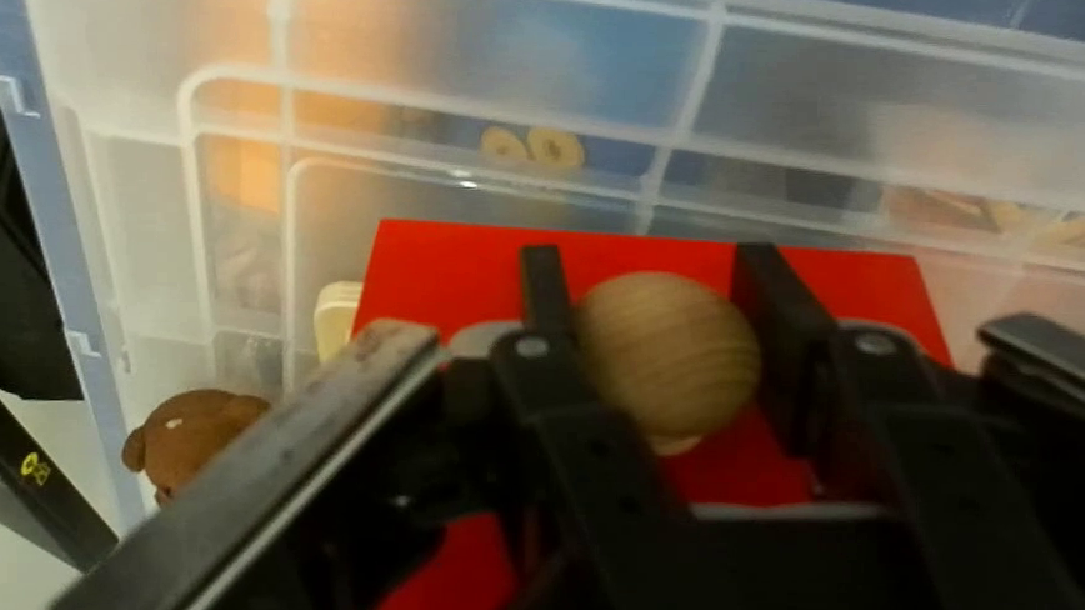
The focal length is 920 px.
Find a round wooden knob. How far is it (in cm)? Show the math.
Pixel: (666, 335)
Endpoints: (602, 283), (734, 418)
Apparent span = sqrt((734 - 602)^2 + (418 - 283)^2) = 189 px
Physical span: about 3.1 cm
Depth = focal length * physical span / apparent span = 920 * 3.1 / 189 = 15.1 cm
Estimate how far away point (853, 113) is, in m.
0.187
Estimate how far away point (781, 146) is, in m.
0.194
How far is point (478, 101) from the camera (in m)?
0.192
